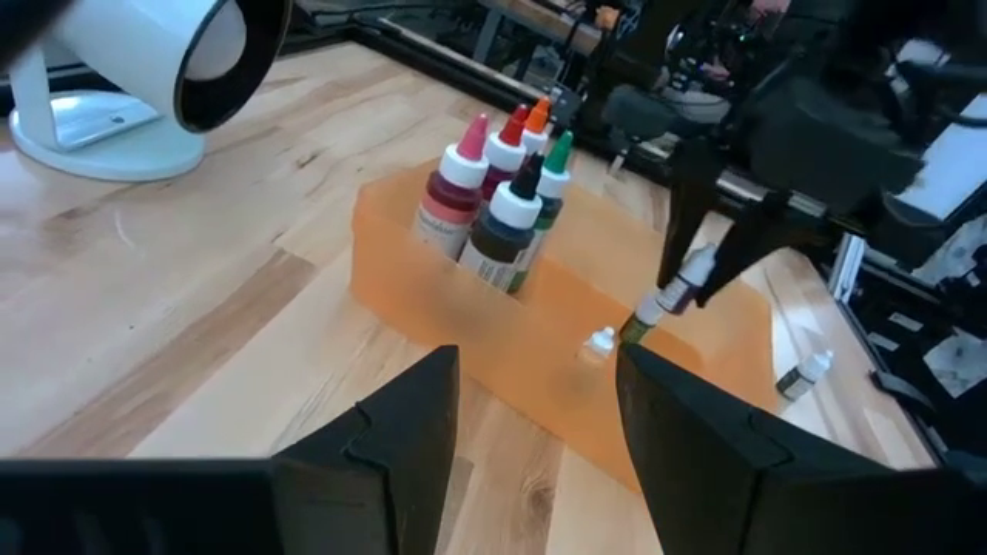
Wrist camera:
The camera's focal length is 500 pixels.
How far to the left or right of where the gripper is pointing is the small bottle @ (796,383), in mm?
right: 236

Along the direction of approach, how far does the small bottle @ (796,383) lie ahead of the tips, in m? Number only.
0.261

